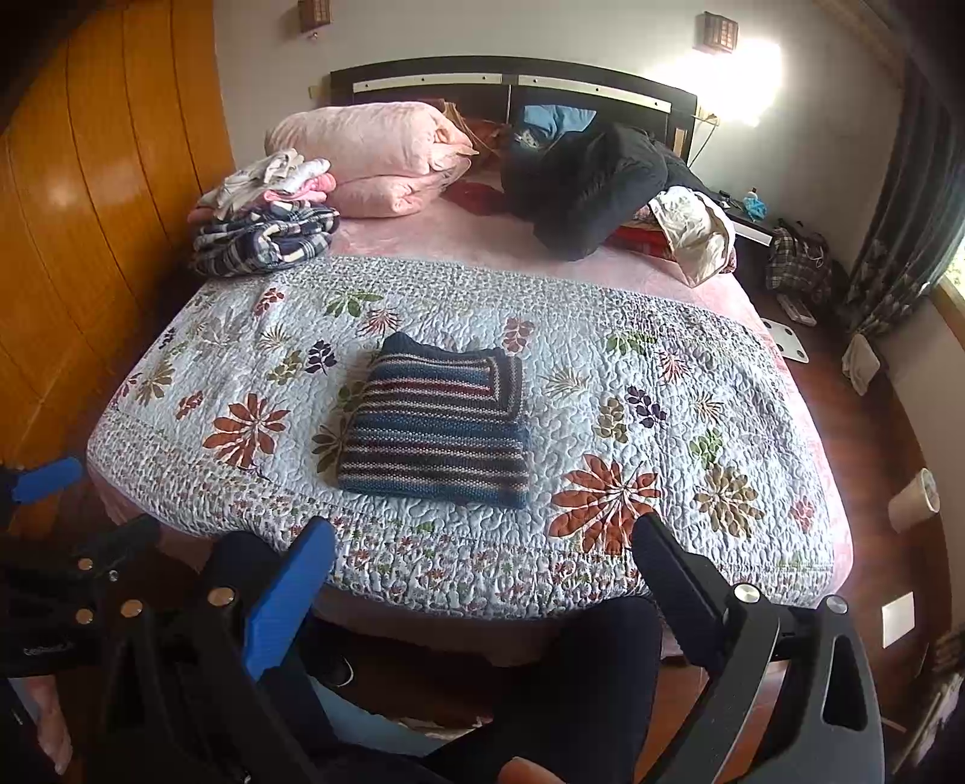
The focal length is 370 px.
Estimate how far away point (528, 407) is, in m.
0.601
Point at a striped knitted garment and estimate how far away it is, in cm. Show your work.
Position in the image: (437, 426)
Edge pixels: (357, 409), (526, 429)
Size in the image = sqrt((526 - 357)**2 + (429 - 409)**2) = 170 px
True size ~ 24.5 cm
Distance from the camera = focal length * true size / size in the image = 370 * 24.5 / 170 = 53.3 cm
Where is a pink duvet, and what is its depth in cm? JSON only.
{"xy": [407, 137], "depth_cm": 82.3}
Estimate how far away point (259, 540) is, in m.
0.437
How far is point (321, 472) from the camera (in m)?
0.514
